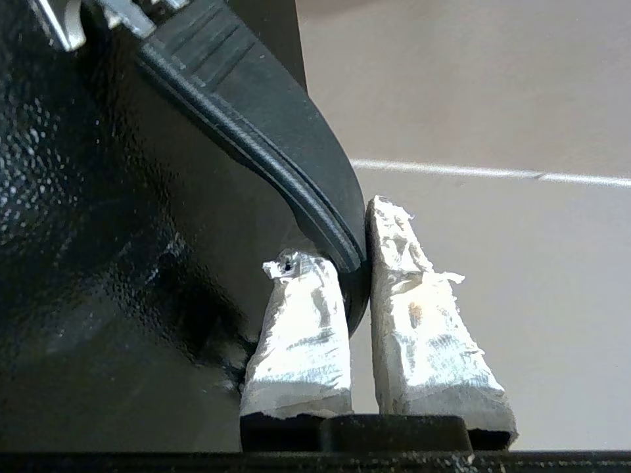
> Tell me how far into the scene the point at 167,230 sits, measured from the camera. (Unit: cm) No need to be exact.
11
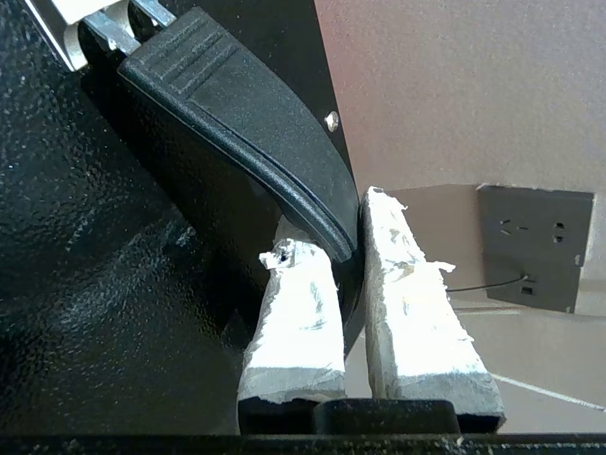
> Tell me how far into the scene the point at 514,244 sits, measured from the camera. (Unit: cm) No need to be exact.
40
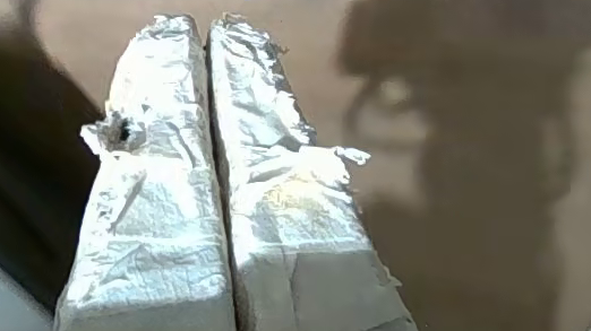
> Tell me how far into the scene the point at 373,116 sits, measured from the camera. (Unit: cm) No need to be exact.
60
